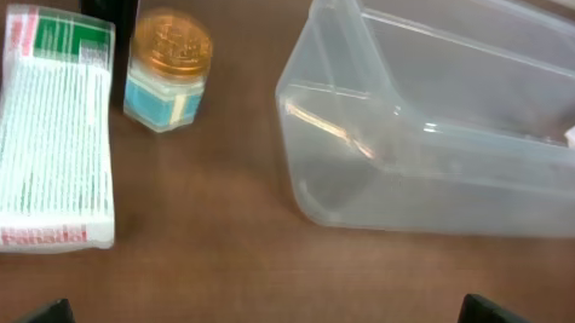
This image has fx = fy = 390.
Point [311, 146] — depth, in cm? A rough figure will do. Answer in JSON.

{"answer_cm": 23}

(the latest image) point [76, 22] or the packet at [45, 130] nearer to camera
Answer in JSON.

{"answer": "packet at [45, 130]"}

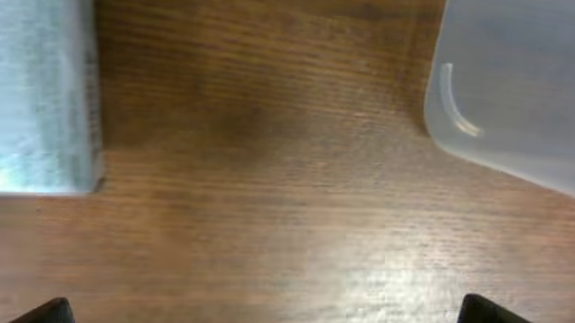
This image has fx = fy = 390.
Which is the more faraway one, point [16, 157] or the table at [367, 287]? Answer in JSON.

{"answer": "table at [367, 287]"}

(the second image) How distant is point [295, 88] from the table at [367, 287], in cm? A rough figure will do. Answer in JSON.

{"answer_cm": 8}

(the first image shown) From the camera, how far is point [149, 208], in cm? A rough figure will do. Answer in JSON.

{"answer_cm": 19}

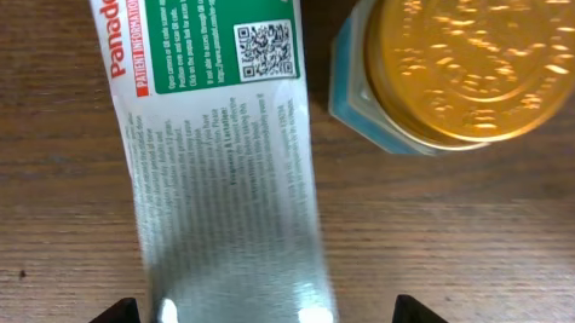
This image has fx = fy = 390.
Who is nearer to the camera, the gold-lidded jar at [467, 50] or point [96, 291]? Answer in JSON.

{"answer": "gold-lidded jar at [467, 50]"}

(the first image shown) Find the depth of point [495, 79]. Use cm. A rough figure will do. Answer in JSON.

{"answer_cm": 32}

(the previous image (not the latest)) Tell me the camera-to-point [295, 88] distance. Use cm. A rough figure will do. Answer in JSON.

{"answer_cm": 13}

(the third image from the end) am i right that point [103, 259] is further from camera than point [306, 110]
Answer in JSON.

{"answer": false}

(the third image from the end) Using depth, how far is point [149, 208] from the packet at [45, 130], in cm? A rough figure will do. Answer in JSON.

{"answer_cm": 6}

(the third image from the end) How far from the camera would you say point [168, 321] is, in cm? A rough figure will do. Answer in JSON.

{"answer_cm": 17}

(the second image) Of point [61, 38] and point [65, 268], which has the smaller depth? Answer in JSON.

{"answer": "point [61, 38]"}

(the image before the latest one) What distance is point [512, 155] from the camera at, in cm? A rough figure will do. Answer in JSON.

{"answer_cm": 15}

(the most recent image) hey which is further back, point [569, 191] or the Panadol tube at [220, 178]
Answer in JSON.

{"answer": "point [569, 191]"}

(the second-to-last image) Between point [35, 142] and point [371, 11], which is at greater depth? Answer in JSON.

{"answer": "point [371, 11]"}

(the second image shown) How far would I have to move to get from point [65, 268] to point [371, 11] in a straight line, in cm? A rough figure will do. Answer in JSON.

{"answer_cm": 12}

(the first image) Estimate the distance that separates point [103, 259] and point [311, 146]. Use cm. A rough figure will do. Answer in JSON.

{"answer_cm": 13}

